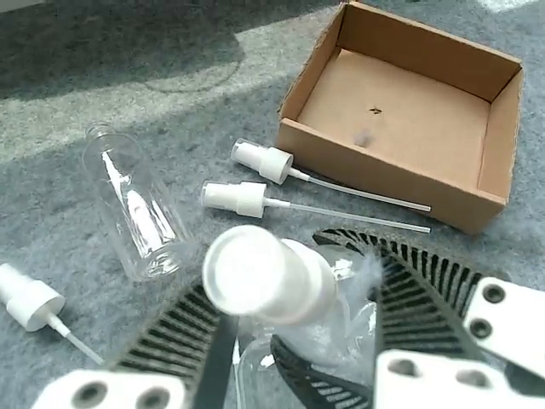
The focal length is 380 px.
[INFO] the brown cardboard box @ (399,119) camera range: 0.313 m
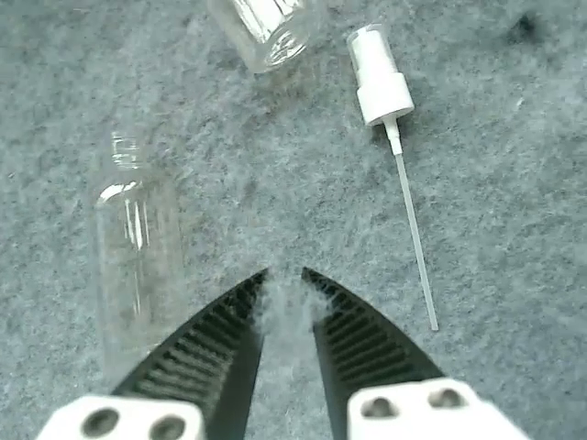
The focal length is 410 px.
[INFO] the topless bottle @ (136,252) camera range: 0.221 m
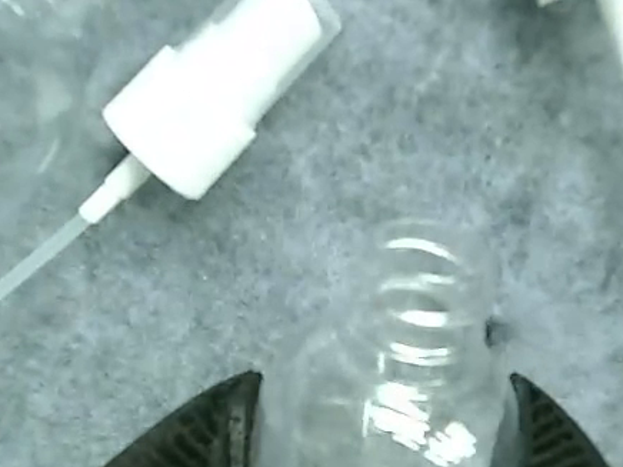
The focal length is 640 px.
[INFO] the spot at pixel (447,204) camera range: 0.131 m
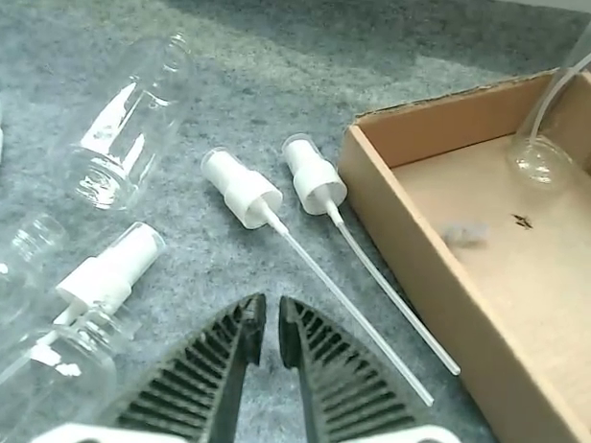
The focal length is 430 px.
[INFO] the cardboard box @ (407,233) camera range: 0.174 m
